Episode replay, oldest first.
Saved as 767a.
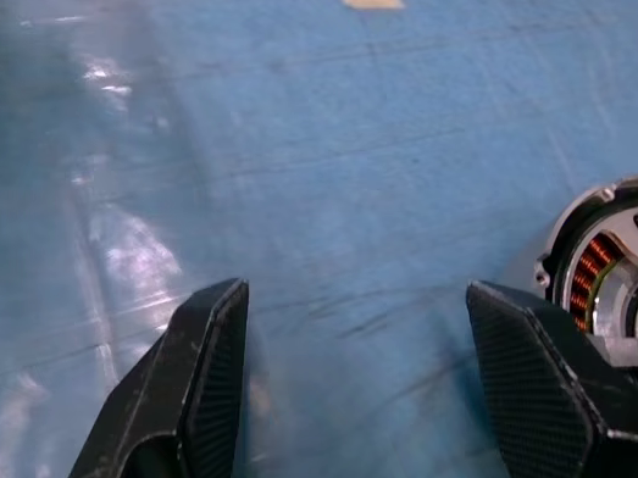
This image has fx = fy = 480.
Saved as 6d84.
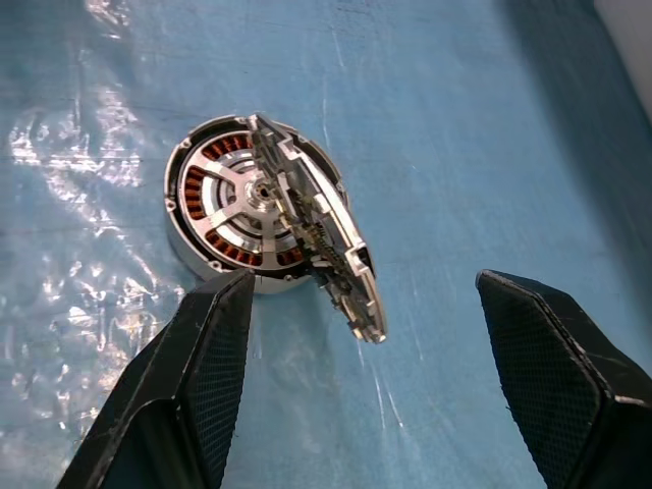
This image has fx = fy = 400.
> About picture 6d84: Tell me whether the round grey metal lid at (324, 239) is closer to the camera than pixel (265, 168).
Yes.
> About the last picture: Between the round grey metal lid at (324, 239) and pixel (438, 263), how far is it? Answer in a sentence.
I get 14.8 cm.
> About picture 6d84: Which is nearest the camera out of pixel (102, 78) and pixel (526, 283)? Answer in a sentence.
That's pixel (526, 283).
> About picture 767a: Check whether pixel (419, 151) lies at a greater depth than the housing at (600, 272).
Yes.
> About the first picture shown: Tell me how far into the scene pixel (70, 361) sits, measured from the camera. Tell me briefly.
Somewhere near 10.3 cm.
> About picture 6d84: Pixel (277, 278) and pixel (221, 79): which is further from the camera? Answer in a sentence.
The more distant is pixel (221, 79).
